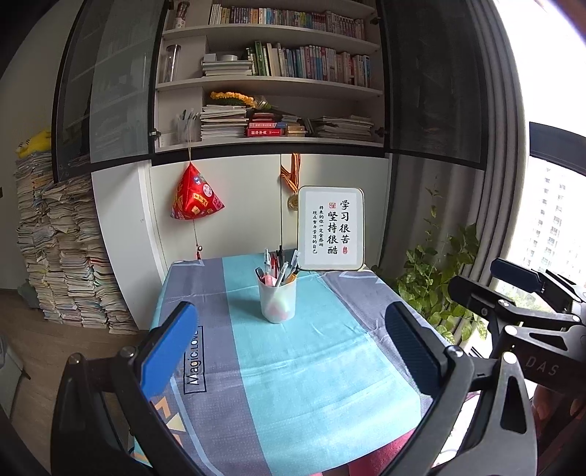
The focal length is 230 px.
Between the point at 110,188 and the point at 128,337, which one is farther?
the point at 128,337

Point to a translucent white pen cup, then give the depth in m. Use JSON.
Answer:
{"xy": [277, 302], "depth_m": 0.422}

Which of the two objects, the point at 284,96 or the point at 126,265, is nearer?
the point at 126,265

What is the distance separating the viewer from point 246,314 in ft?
1.521

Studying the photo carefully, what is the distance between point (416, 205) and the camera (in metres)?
0.928

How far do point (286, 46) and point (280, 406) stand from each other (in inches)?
50.53

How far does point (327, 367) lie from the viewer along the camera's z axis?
1.105ft

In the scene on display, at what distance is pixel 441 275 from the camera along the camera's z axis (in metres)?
0.699

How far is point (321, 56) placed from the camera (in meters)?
0.821

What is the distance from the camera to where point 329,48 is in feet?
2.680

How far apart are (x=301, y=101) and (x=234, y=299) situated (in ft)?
3.412

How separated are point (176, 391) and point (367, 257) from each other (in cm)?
107.5

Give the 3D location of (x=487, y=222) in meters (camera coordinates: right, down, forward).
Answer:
(0.682, -0.059, 0.574)

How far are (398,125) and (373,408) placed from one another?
1.077 metres

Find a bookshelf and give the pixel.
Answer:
(271,73)

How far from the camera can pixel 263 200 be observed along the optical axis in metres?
0.882

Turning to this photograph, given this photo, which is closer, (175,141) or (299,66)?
(175,141)

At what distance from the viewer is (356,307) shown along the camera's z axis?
486 millimetres

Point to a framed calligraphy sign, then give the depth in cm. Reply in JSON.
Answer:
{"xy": [332, 229], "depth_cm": 63.8}

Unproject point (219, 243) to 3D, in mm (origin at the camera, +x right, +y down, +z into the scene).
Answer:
(-308, 19, 897)
